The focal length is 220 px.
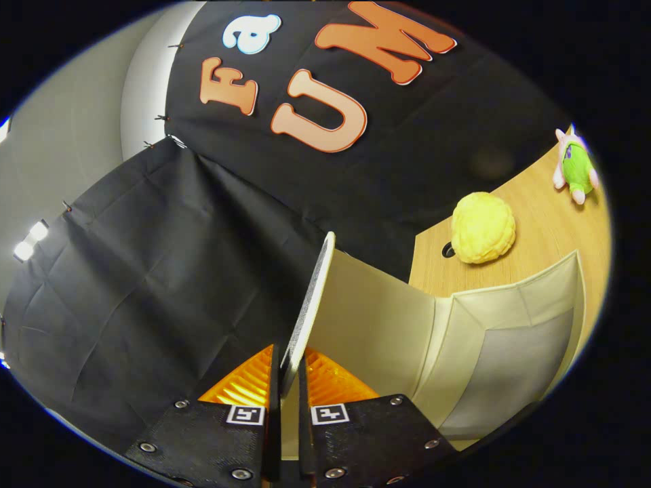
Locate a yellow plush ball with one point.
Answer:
(483,227)

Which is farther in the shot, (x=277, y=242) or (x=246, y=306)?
(x=277, y=242)

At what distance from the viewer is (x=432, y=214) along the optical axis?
2.474 ft

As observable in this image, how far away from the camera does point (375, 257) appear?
1080 mm

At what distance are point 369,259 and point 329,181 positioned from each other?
1.619 ft

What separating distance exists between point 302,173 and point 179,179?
0.607 m

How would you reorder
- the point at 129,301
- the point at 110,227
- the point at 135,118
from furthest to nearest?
the point at 135,118
the point at 110,227
the point at 129,301

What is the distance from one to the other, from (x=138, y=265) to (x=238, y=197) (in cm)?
55.0

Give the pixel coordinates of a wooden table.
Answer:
[547, 230]

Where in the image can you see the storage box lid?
(310, 298)

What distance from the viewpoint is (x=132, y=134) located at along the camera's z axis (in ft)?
4.867

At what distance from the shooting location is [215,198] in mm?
868

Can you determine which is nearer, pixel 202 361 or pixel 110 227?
pixel 202 361

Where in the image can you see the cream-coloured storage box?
[459,339]

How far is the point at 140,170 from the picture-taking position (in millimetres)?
814

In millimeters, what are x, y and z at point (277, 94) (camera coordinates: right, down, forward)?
(-141, -618, 609)

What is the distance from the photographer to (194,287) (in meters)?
0.663

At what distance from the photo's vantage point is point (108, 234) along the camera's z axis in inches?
23.64

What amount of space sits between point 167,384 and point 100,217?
878 millimetres

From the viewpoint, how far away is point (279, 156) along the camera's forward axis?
2.805ft

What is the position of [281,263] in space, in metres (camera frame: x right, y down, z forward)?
(-0.170, 0.090, 0.857)
